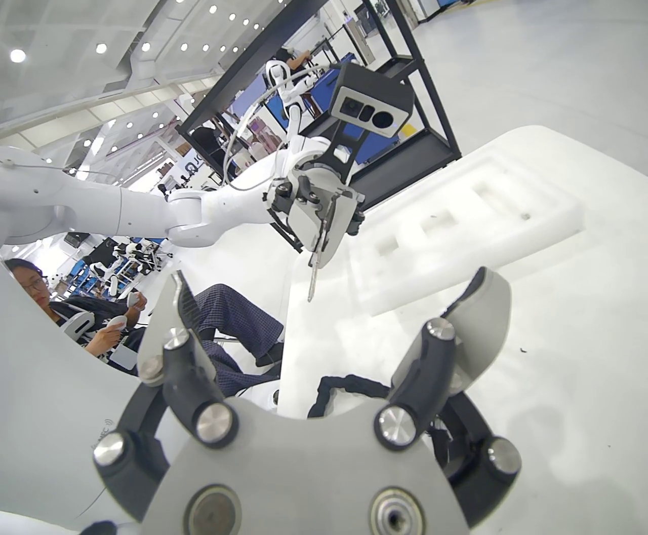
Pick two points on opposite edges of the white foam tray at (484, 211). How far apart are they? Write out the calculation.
Real size ≈ 30.9 cm
Edges: (351, 266), (552, 183)
Apparent size = sqrt((552 - 351)^2 + (266 - 183)^2) = 217 px
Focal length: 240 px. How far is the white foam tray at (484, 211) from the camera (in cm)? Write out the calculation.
Distance from the camera = focal length * real size / apparent size = 240 * 30.9 / 217 = 34.2 cm
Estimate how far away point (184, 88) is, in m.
5.432
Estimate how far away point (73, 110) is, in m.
3.860
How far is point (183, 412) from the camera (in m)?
0.064
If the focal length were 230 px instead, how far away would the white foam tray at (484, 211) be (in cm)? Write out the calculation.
Distance from the camera = focal length * real size / apparent size = 230 * 30.9 / 217 = 32.8 cm
